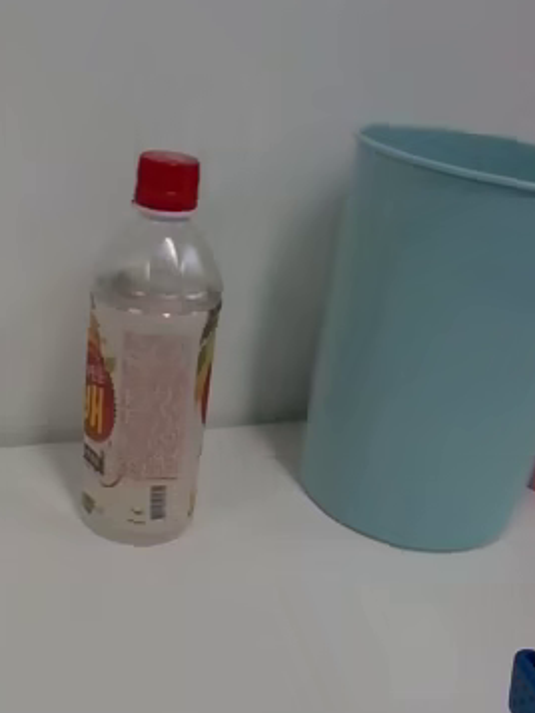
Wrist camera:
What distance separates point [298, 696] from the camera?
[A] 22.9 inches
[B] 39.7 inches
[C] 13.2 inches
[C] 13.2 inches
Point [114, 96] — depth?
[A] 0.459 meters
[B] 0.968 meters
[A] 0.459 meters
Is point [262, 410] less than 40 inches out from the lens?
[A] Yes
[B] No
[A] Yes
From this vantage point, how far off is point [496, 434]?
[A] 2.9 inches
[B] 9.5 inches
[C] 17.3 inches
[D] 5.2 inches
[C] 17.3 inches
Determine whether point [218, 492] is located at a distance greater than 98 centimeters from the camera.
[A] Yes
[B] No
[B] No
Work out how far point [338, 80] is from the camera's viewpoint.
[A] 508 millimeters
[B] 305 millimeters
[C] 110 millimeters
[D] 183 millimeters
[A] 508 millimeters
